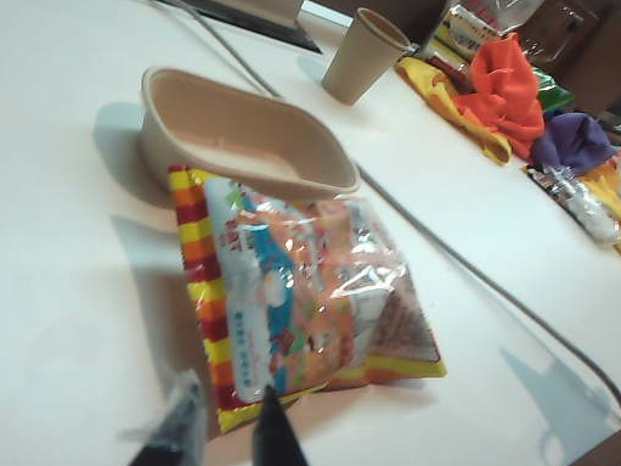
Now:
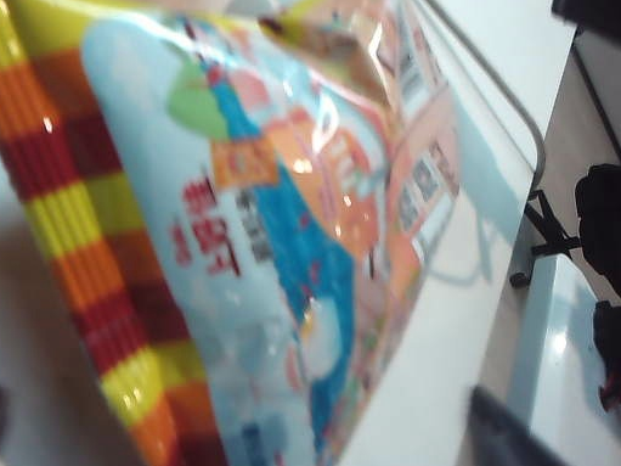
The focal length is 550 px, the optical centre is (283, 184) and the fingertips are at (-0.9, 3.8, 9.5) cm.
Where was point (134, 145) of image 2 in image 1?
[213, 208]
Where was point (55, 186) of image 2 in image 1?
[189, 221]
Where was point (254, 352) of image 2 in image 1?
[243, 281]
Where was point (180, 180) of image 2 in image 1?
[226, 219]
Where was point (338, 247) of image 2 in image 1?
[286, 255]
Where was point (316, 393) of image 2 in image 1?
[270, 313]
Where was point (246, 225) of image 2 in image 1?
[245, 236]
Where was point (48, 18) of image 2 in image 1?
[197, 176]
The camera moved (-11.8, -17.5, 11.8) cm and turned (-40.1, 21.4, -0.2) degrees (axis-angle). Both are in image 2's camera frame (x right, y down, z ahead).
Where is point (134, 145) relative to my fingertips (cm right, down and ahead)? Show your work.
Same point in image 1: (213, 208)
Lens distortion: small
Corrected for the turn = (213, 208) rotated by (40.1, -21.4, 0.2) degrees = (-85, -281)
Shift in y = -281 - 145 = -426 px
Pixels from centre = -281 - 184 = -465 px
Depth = (focal length × move down - pixels from centre × move ahead) / shift = (550 × (-17.5) - (-465) × 11.8) / (-426) = (-9625 - (-5487)) / (-426) = -4138 / (-426) = 9.7 cm
Right of the camera = (x - centre x) × depth / focal length = (134 - 283) × 9.7 / 550 = -2.6 cm
Down from the camera = (y - centre y) × depth / focal length = (145 - 184) × 9.7 / 550 = -0.7 cm
Offset = (right, down, depth) - fingertips = (-2.6, -0.7, 9.7) - (-0.9, 3.8, 9.5) = (-1.7, -4.5, 0.2) cm
Would the fingertips close on that exact spot? no
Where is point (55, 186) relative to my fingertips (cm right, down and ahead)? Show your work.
Same point in image 1: (189, 221)
Lens distortion: small
Corrected for the turn = (189, 221) rotated by (40.1, -21.4, 0.2) degrees = (-120, -262)
Shift in y = -262 - 186 = -448 px
Pixels from centre = -262 - 184 = -446 px
Depth = (focal length × move down - pixels from centre × move ahead) / shift = (550 × (-17.5) - (-446) × 11.8) / (-448) = (-9625 - (-5262.8)) / (-448) = -4362.2 / (-448) = 9.7 cm
Right of the camera = (x - centre x) × depth / focal length = (55 - 283) × 9.7 / 550 = -4.0 cm
Down from the camera = (y - centre y) × depth / focal length = (186 - 184) × 9.7 / 550 = 0.0 cm
Offset = (right, down, depth) - fingertips = (-4.0, 0.0, 9.7) - (-0.9, 3.8, 9.5) = (-3.1, -3.8, 0.2) cm
Would the fingertips close on that exact spot? no
